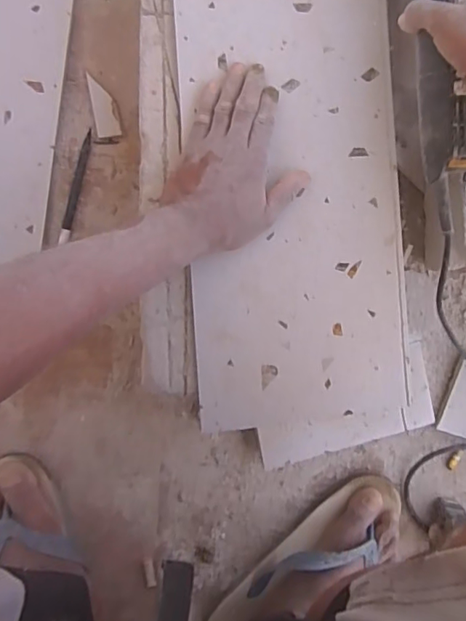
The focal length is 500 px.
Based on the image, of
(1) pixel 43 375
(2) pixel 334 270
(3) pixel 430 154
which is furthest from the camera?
(1) pixel 43 375

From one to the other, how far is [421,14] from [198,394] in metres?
0.396

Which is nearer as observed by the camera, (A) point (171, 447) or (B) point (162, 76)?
(B) point (162, 76)

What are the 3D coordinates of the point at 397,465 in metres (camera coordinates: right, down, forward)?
(0.203, 0.179, 0.627)

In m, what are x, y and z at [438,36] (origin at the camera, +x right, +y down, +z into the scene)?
(0.174, -0.231, 0.370)

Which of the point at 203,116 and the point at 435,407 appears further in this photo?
the point at 435,407

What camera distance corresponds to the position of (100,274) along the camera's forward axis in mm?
348

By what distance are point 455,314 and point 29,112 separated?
0.534 m

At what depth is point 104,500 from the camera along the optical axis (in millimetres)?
630

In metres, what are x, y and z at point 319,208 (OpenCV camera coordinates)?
(0.085, -0.100, 0.466)

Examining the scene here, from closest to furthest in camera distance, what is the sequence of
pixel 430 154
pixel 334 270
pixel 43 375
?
1. pixel 430 154
2. pixel 334 270
3. pixel 43 375

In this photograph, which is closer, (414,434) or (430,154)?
(430,154)

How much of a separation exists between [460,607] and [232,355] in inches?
10.60

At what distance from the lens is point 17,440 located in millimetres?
610

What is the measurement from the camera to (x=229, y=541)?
0.642 m

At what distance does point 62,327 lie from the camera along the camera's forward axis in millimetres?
320

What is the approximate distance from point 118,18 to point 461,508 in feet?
2.254

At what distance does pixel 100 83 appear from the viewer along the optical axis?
1.756 ft

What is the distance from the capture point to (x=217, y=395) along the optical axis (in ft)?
1.630

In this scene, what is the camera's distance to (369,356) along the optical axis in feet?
1.617

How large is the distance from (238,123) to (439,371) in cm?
39.3

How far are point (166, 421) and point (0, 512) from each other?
176mm

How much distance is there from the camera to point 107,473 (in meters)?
0.626
